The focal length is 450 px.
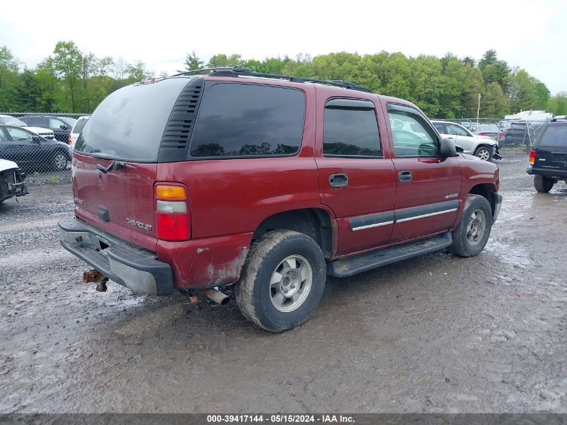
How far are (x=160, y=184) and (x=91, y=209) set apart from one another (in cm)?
118

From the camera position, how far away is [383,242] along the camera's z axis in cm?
442

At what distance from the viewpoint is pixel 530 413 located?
2.68m

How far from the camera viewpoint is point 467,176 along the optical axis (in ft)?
17.2

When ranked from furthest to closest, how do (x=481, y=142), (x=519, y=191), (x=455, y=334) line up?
(x=481, y=142)
(x=519, y=191)
(x=455, y=334)

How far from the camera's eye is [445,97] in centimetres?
7085

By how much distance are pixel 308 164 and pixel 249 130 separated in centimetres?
57

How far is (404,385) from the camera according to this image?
9.65 ft

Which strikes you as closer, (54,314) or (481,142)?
(54,314)

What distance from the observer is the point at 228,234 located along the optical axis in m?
3.20

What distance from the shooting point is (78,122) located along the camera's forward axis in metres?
14.0

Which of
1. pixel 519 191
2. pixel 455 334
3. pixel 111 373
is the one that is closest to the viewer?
pixel 111 373

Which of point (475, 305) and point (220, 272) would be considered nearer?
point (220, 272)

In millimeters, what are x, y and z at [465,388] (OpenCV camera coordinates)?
(1184, 1142, 2911)

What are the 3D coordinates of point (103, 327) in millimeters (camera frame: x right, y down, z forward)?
(-1501, 962, 3738)

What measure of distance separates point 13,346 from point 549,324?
4.35m

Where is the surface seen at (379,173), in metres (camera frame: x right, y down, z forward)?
(0.89, -0.36, 4.18)

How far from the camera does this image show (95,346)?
3.43m

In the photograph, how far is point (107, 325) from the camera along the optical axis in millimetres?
3775

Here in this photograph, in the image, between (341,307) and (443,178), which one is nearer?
(341,307)

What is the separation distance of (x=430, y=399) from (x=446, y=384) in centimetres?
23

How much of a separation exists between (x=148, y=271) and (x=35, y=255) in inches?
138

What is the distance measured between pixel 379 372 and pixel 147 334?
1.84m
